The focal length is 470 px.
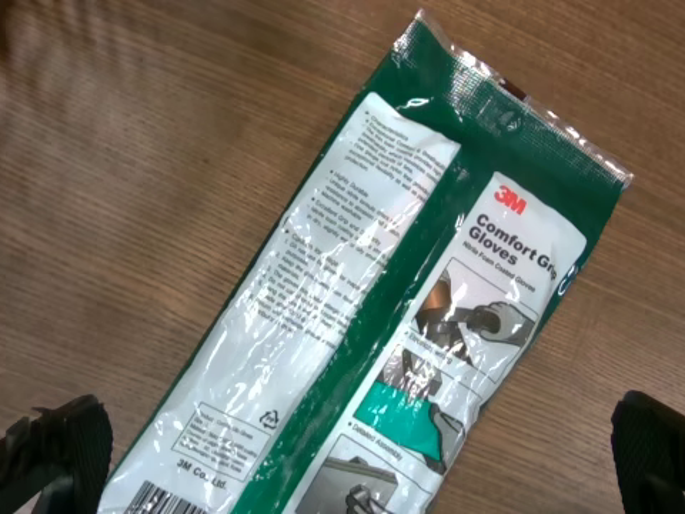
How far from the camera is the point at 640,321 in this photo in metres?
0.234

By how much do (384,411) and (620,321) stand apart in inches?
5.26

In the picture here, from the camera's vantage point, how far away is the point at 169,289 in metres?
0.216

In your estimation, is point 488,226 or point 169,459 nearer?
point 169,459

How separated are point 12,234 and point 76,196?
0.031 m

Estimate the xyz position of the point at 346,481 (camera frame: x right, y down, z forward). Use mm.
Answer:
(2, 100, 206)

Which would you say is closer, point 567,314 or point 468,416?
point 468,416

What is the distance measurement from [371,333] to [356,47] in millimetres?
141

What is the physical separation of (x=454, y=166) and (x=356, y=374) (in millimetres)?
111

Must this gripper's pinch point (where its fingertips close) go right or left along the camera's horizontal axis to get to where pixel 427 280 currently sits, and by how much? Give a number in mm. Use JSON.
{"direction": "right", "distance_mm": 35}

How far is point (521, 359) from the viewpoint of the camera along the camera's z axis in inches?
8.86

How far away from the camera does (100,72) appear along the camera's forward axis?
0.221 meters

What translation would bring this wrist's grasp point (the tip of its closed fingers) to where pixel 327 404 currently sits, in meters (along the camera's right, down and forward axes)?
(-0.012, 0.032, 0.113)

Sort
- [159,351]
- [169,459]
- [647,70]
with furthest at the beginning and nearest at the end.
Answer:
1. [647,70]
2. [159,351]
3. [169,459]

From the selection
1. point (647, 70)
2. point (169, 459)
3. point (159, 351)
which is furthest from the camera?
point (647, 70)

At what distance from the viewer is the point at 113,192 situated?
21.7cm

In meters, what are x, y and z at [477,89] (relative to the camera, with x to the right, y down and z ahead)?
(0.069, -0.086, 0.234)

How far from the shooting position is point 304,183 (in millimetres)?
217

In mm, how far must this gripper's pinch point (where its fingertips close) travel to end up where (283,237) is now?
129

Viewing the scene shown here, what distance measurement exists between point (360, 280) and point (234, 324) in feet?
0.193

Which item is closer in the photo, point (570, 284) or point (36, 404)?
point (36, 404)

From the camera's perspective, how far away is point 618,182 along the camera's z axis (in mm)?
237

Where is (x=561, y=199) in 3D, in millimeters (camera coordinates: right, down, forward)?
(113, -30, 231)

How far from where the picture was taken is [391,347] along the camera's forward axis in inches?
8.35

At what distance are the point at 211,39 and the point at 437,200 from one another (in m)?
0.133

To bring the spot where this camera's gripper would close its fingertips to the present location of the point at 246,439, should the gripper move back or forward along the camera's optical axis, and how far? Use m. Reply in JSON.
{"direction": "forward", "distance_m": 0.104}

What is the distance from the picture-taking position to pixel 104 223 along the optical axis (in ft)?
0.709
